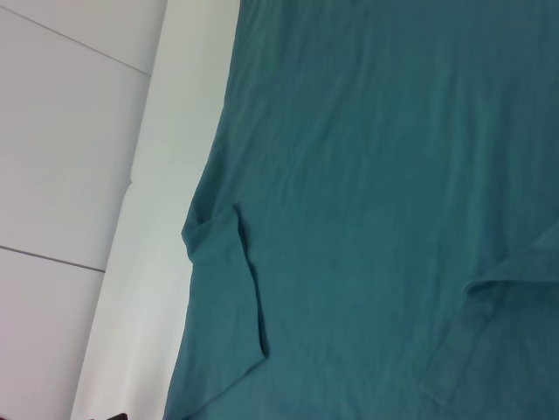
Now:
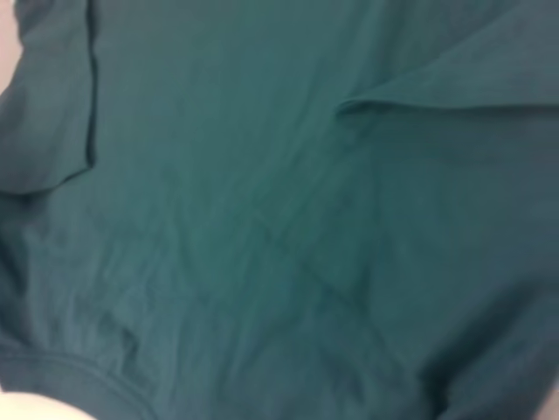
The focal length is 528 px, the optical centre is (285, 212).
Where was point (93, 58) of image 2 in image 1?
[251, 263]
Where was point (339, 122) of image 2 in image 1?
[472, 297]
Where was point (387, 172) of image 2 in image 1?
[528, 340]
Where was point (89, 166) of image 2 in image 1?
[265, 357]
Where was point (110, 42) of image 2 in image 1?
[262, 249]
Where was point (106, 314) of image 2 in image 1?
out of view
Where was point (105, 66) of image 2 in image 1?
[262, 270]
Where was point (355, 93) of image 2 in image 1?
[479, 270]
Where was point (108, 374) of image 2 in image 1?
out of view
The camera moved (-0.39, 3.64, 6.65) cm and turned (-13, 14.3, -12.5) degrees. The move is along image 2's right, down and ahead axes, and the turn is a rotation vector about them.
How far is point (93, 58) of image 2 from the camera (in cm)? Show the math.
Match in image 1: (251, 263)
Lens distortion: small
Without the rotation = (251, 263) rotated by (13, -14.3, 12.5) degrees = (116, 118)
Parallax in y = 118 − 58 = 60 px
Pixels from centre = 118 − 212 = -94 px
Depth = (focal length × move down − pixels from centre × move ahead) / parallax = (528 × 3.64 − (-94) × 6.65) / 60 = (1921.92 − (-625.1)) / 60 = 2547.02 / 60 = 42.5 cm
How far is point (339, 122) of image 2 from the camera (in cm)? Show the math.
Match in image 1: (472, 297)
Lens distortion: small
Without the rotation = (472, 297) rotated by (13, -14.3, 12.5) degrees = (323, 198)
Parallax in y = 198 − 122 = 76 px
Pixels from centre = 198 − 212 = -14 px
Depth = (focal length × move down − pixels from centre × move ahead) / parallax = (528 × 3.64 − (-14) × 6.65) / 76 = (1921.92 − (-93.1)) / 76 = 2015.02 / 76 = 26.5 cm
